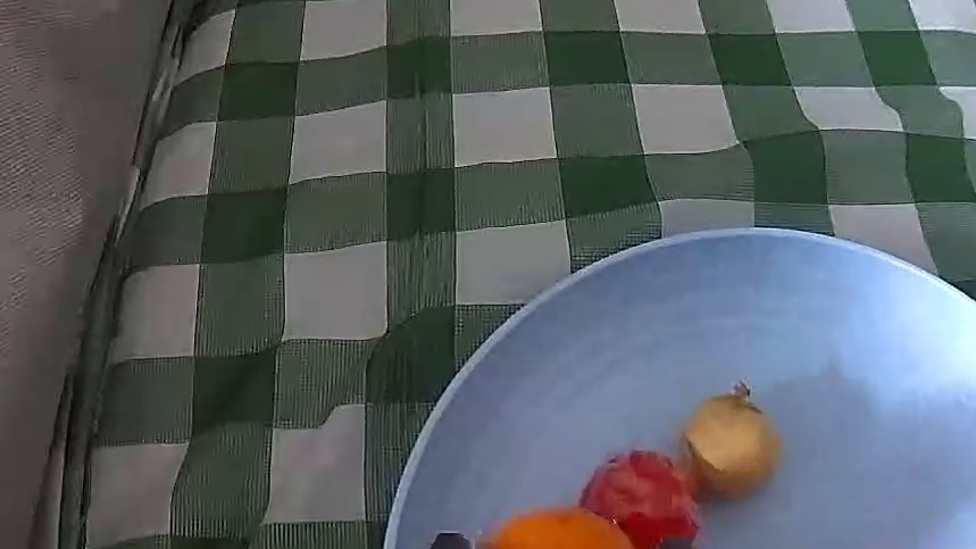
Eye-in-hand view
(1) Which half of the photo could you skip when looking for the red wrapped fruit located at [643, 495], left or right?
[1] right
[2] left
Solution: 2
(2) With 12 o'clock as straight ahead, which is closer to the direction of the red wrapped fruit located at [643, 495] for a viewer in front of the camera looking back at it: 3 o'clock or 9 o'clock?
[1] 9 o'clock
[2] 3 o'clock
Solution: 1
